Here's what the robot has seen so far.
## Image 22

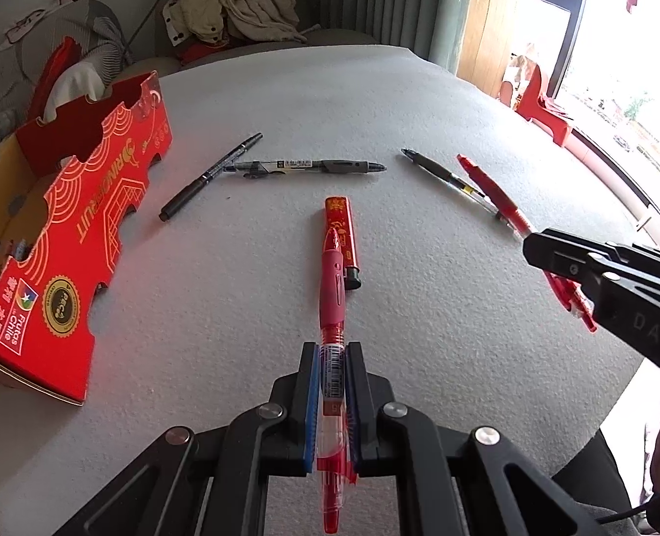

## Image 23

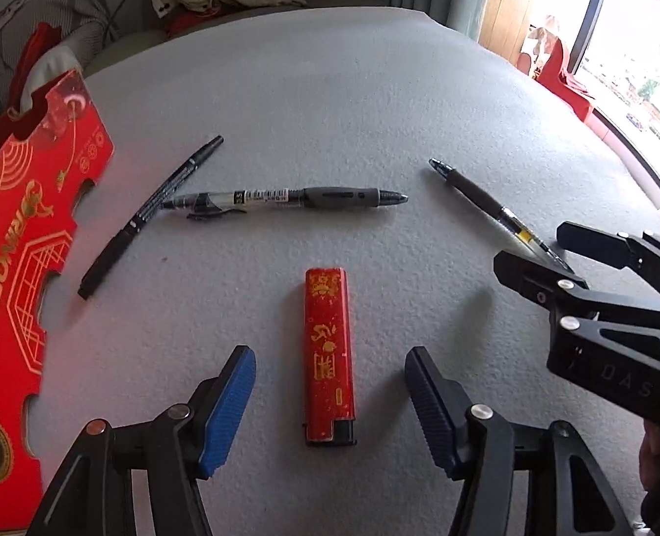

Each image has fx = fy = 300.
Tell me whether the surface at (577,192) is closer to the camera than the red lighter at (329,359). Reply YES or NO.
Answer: NO.
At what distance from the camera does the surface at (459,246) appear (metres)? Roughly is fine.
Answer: From the lens, the surface at (459,246) is about 0.15 meters away.
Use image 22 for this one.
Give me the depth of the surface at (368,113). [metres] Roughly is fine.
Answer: In camera coordinates, the surface at (368,113) has a depth of 0.33 meters.
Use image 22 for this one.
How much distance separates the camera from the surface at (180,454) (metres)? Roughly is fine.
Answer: The camera is separated from the surface at (180,454) by 0.06 meters.
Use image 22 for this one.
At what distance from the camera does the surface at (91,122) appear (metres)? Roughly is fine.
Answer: The surface at (91,122) sits 0.23 meters from the camera.
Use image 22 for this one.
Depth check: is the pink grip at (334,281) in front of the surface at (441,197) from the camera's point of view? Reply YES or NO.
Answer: YES.
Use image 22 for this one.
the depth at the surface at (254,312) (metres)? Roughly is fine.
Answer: The surface at (254,312) has a depth from the camera of 0.17 meters.
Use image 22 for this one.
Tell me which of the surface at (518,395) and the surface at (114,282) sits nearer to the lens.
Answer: In the depth comparison of the surface at (518,395) and the surface at (114,282), the closer one is the surface at (518,395).
